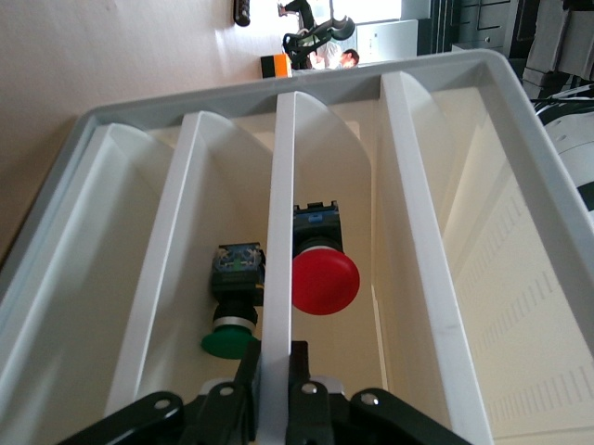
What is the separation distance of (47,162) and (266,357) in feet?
0.63

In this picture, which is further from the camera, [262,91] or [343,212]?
[343,212]

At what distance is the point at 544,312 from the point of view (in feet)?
0.60

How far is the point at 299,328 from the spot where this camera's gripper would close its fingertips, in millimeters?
224

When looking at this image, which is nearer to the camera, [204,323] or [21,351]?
[21,351]

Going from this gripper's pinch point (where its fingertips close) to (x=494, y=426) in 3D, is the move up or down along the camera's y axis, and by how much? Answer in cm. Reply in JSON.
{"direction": "down", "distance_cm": 7.2}

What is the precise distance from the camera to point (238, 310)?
235 mm

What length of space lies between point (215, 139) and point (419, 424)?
214mm

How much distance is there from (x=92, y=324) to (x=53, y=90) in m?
0.15

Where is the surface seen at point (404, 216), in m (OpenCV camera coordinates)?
(0.052, -0.005, 0.178)

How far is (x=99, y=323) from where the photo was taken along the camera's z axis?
0.23m

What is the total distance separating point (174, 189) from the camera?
0.21 m

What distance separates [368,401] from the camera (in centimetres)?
10.7

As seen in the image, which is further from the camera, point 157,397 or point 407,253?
point 407,253

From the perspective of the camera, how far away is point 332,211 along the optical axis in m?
0.21

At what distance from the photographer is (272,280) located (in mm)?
167

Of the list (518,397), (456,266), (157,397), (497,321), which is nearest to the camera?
(157,397)

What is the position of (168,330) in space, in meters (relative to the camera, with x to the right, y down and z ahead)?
(-0.068, 0.054, 0.186)

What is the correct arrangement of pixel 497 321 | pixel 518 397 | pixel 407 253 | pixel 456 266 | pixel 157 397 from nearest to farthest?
1. pixel 157 397
2. pixel 407 253
3. pixel 518 397
4. pixel 497 321
5. pixel 456 266

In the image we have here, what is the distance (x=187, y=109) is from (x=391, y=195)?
5.84 inches

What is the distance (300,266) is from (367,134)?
0.12 metres

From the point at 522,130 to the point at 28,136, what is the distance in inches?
11.07

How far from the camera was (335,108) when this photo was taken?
0.25 meters

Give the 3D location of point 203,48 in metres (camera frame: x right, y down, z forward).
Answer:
(-0.137, -0.255, 0.511)

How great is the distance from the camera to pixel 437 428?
9.5cm

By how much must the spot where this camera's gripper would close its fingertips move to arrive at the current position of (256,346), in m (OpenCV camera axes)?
(-0.008, -0.011, -0.011)

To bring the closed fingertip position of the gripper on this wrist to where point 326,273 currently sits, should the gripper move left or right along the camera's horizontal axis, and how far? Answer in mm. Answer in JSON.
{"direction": "right", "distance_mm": 24}
